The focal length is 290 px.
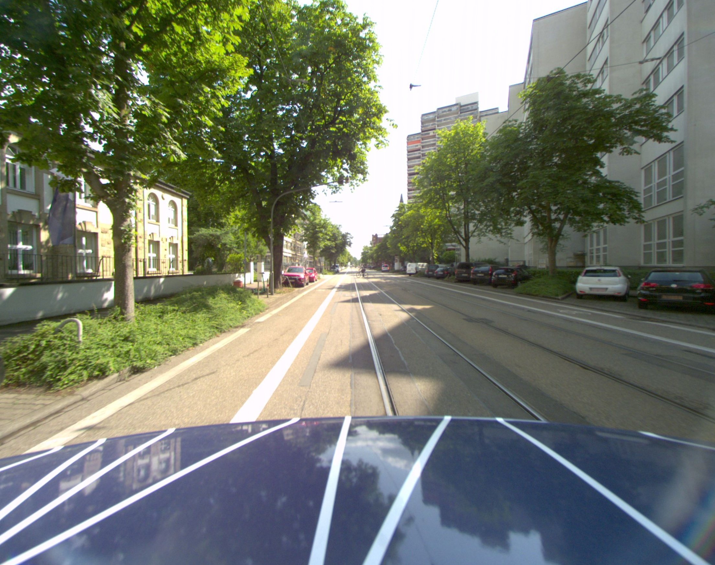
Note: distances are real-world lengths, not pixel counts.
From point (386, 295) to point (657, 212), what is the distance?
1779cm

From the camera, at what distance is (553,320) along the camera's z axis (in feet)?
29.5

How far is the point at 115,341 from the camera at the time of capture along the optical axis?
5.09 m

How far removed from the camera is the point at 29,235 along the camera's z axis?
13.2 metres

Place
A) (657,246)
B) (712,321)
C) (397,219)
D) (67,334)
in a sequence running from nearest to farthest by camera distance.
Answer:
(67,334) → (712,321) → (657,246) → (397,219)

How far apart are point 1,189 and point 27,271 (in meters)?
3.72

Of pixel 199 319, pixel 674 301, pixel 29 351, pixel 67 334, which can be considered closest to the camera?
pixel 29 351

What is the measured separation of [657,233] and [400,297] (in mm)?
17392

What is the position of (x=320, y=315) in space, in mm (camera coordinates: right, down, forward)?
(-1283, 1136, 10214)

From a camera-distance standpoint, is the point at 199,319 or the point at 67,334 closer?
the point at 67,334

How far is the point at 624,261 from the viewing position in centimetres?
2112

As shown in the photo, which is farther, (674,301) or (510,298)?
(510,298)

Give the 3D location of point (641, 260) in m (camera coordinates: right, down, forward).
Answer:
(19.40, -1.51, 20.72)

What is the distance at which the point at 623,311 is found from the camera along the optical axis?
34.5 ft

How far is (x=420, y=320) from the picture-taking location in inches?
350

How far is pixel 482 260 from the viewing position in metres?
42.3

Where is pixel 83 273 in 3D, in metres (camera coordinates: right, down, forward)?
(-15.04, -0.48, 15.69)

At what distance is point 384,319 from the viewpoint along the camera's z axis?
29.8 feet

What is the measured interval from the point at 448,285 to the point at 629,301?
11.1m

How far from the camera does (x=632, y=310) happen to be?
10.9 metres

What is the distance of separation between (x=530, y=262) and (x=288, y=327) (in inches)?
1356

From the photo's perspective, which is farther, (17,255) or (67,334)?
(17,255)

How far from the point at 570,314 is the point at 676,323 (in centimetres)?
239
